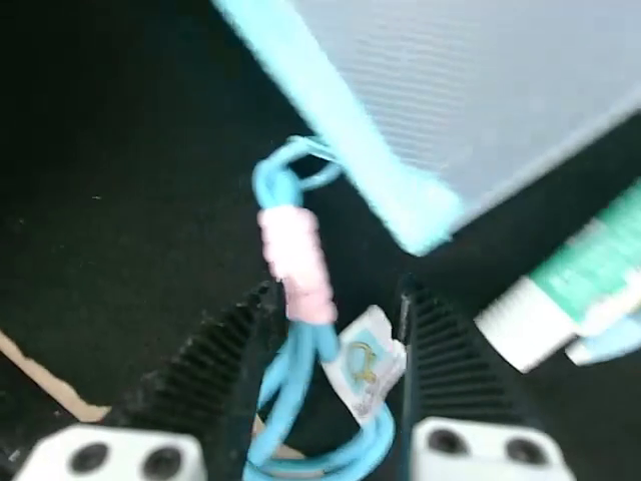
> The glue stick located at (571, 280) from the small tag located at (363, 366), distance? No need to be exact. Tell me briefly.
Straight line: 0.07 m.
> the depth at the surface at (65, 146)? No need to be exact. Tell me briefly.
Roughly 0.13 m from the viewpoint.
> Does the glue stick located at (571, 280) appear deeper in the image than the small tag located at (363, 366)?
No.
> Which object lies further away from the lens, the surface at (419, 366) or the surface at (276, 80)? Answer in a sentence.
The surface at (276, 80) is the more distant one.
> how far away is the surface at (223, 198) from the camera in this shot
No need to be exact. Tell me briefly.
0.14 m or so.
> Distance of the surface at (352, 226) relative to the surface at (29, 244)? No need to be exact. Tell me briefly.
About 0.10 m.
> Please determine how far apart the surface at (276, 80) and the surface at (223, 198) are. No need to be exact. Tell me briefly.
Around 0.04 m.
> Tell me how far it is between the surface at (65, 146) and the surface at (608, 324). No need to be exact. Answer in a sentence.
It comes to 0.17 m.
